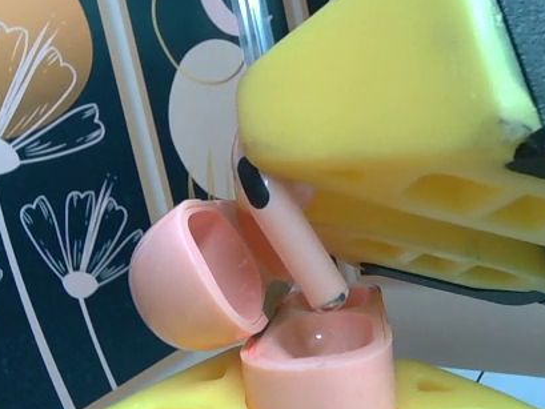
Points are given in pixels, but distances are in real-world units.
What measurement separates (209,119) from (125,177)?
0.178m

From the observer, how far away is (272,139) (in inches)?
2.82

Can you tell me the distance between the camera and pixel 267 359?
0.070 meters

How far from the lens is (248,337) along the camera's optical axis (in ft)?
0.265

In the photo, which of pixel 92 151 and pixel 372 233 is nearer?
pixel 372 233

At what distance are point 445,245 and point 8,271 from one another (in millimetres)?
565

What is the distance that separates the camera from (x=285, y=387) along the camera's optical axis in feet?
0.214

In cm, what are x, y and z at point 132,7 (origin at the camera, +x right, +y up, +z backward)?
(-18.4, 26.1, -70.7)

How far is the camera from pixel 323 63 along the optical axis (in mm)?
69

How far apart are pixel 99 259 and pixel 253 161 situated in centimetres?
61.1

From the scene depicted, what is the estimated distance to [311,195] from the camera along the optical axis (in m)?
0.079

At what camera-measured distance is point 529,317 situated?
0.714 m

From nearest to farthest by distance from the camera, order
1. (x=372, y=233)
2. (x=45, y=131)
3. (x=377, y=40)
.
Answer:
(x=377, y=40) → (x=372, y=233) → (x=45, y=131)

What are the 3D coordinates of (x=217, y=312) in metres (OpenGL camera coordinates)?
(-0.007, -0.015, -0.073)

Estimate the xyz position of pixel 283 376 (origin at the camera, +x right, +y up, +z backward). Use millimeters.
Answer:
(1, -21, -65)

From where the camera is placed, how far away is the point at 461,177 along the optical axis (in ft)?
0.204

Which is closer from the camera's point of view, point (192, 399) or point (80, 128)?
point (192, 399)

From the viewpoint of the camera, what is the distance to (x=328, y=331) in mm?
83

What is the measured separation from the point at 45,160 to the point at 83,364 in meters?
0.234

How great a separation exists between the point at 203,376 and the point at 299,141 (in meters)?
0.038

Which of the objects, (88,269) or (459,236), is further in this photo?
(88,269)

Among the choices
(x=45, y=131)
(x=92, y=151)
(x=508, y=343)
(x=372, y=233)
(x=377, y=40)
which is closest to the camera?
(x=377, y=40)

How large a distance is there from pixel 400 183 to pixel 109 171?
63.6 cm
